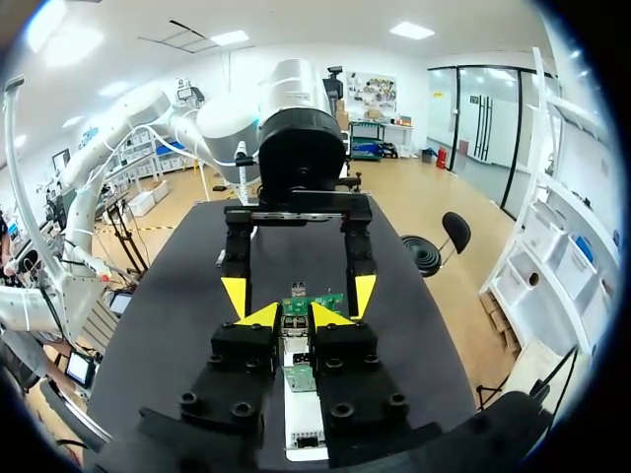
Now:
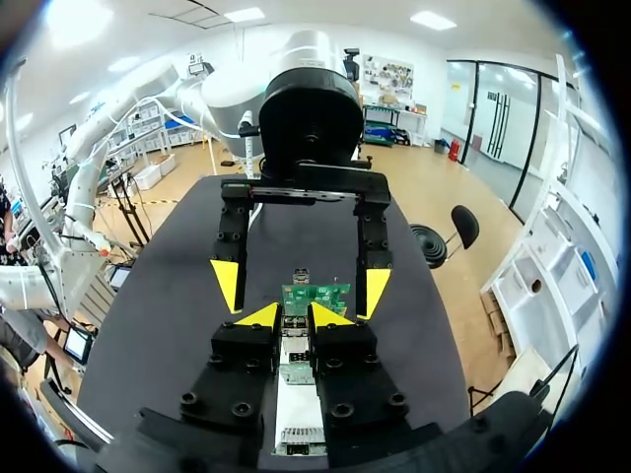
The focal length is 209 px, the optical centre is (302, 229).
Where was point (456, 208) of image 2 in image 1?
[447, 215]
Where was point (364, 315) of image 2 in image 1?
[356, 316]
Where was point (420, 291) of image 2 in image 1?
[414, 297]
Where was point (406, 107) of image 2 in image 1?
[391, 121]
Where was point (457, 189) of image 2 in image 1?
[447, 196]
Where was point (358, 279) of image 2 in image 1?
[349, 286]
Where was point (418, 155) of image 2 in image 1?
[406, 166]
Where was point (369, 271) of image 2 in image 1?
[357, 278]
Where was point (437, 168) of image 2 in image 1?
[426, 177]
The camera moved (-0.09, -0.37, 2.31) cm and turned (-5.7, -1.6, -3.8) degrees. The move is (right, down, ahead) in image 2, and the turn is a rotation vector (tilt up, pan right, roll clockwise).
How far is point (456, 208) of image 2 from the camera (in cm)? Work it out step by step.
Same point in image 1: (447, 215)
Lens distortion: too large to triangulate
Estimated depth ≈ 91.0 cm
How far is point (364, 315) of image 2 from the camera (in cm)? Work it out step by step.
Same point in image 1: (356, 316)
Lens distortion: too large to triangulate
Estimated depth ≈ 13.0 cm
